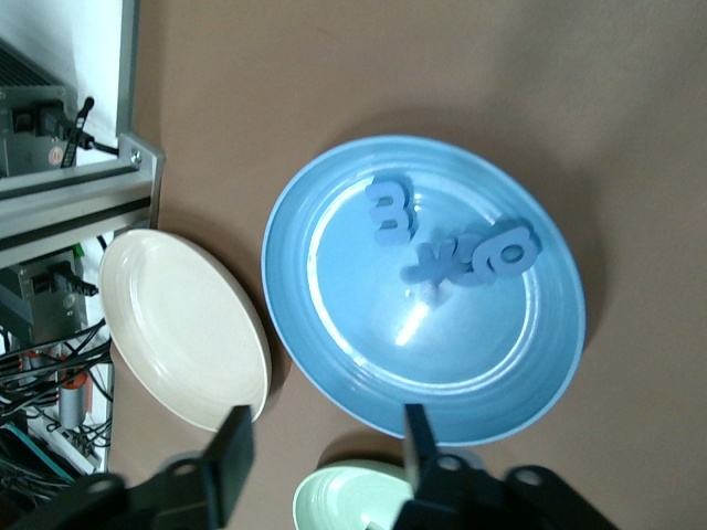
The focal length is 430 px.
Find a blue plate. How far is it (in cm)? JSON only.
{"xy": [475, 353], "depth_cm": 26.6}
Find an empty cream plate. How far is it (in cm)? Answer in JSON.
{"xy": [182, 325], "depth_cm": 39.6}
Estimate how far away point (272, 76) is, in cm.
26.2
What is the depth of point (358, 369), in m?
0.313
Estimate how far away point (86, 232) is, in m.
0.303
